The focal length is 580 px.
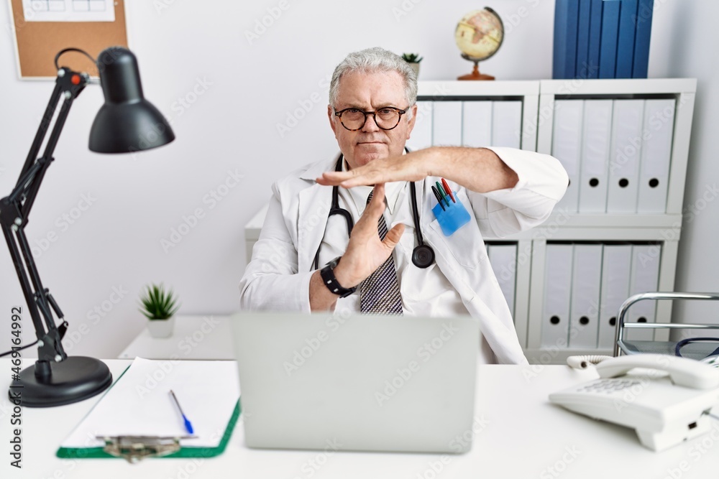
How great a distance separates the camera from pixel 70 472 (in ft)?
2.69

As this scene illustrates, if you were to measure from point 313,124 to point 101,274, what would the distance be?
3.83ft

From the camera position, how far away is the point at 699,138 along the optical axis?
214 centimetres

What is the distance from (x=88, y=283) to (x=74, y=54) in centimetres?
98

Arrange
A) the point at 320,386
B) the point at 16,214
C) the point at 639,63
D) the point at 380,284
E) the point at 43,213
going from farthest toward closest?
the point at 43,213, the point at 639,63, the point at 380,284, the point at 16,214, the point at 320,386

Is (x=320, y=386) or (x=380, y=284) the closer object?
(x=320, y=386)

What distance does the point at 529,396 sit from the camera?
1.01m

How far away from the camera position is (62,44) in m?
2.33

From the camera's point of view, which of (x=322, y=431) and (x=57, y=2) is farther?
(x=57, y=2)

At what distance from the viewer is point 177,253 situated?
2.54m

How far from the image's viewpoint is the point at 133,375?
1093 millimetres

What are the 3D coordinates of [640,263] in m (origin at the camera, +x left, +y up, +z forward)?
(-1.06, -0.09, 2.19)

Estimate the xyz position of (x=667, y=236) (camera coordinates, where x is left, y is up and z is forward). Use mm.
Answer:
(-1143, 11, 2148)

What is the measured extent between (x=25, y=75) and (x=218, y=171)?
87cm

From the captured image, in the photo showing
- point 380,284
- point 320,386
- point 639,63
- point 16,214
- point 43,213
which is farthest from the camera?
point 43,213

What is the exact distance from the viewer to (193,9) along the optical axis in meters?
2.30

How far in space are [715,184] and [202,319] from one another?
207cm

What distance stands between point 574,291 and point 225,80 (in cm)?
162

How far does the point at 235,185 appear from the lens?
97.2 inches

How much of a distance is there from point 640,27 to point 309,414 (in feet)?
6.30

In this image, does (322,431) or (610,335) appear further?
(610,335)

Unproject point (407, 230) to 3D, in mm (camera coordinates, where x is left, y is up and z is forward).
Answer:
(-122, 24, 1482)

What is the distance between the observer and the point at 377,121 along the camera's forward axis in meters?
1.45
